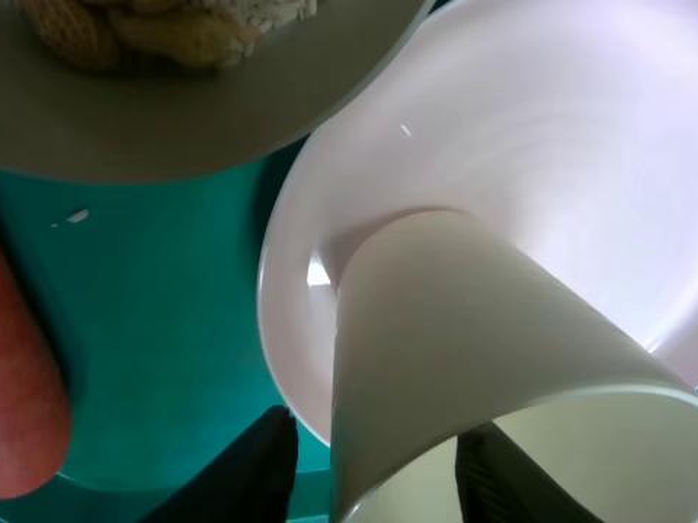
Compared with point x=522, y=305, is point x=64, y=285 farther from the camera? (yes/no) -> Yes.
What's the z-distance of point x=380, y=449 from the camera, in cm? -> 7.2cm.
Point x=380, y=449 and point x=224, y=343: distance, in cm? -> 10.4cm.
